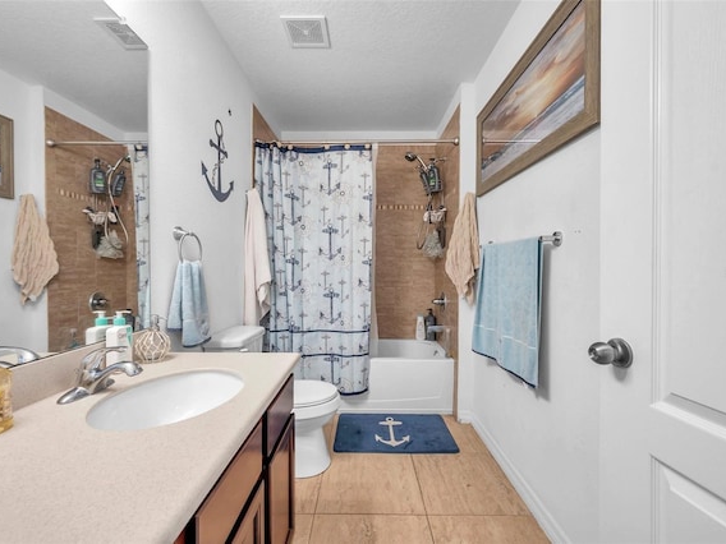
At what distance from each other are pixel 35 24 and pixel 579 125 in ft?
5.42

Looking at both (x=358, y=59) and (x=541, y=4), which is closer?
(x=541, y=4)

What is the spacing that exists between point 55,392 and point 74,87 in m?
0.86

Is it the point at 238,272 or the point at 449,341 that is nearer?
the point at 238,272

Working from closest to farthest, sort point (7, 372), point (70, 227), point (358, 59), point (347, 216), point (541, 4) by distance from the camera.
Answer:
point (7, 372), point (70, 227), point (541, 4), point (358, 59), point (347, 216)

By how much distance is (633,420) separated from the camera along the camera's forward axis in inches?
25.4

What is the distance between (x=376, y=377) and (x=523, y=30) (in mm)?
2349

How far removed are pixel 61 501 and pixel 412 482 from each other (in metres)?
1.67

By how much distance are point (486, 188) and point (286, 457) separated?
6.03 ft

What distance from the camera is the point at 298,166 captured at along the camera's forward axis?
2487 millimetres

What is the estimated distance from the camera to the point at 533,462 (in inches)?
59.6

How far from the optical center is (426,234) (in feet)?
10.3

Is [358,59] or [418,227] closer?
[358,59]

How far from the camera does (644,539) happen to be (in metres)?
0.62

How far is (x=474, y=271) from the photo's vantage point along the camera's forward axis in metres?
2.19

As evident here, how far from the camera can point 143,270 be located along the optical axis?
123 cm

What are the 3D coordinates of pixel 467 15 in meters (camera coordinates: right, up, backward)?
(0.56, 1.38, -1.73)

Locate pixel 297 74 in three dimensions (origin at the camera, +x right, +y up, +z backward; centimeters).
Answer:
(-46, 139, -224)

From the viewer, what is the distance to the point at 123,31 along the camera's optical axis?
113 centimetres

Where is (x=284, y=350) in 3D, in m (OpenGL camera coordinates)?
(-0.60, -0.60, -2.42)

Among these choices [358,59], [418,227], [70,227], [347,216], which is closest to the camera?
[70,227]

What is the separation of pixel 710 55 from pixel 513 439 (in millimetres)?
1760

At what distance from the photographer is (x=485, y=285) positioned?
1.89 metres
